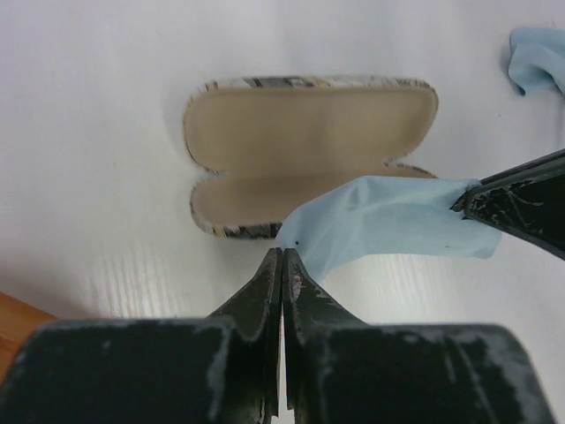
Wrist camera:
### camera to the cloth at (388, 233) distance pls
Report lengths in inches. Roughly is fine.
7 inches

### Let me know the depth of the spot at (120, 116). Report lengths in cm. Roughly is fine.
21 centimeters

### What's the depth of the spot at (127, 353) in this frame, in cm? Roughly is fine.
3 centimeters

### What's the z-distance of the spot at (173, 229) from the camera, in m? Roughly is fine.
0.21 meters

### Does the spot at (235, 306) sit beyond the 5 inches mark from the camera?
No

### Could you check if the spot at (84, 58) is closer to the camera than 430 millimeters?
Yes

